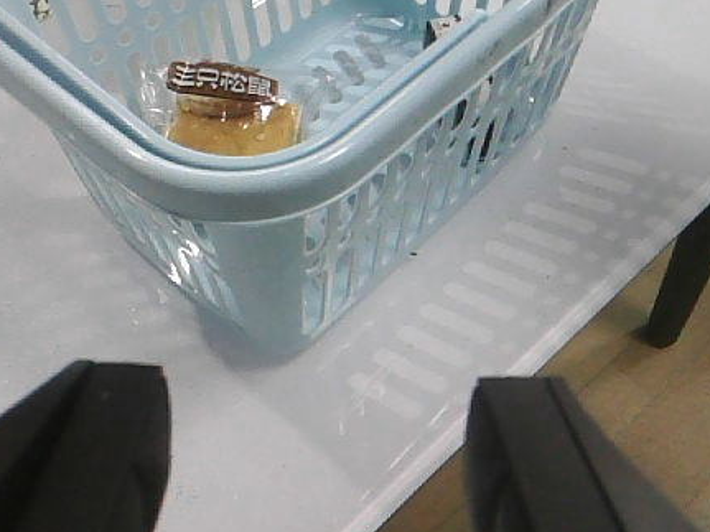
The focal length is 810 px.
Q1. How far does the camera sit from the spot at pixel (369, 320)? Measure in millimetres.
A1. 442 millimetres

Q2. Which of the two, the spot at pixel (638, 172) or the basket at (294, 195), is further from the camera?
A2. the spot at pixel (638, 172)

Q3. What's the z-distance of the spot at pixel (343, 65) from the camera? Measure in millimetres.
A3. 544 millimetres

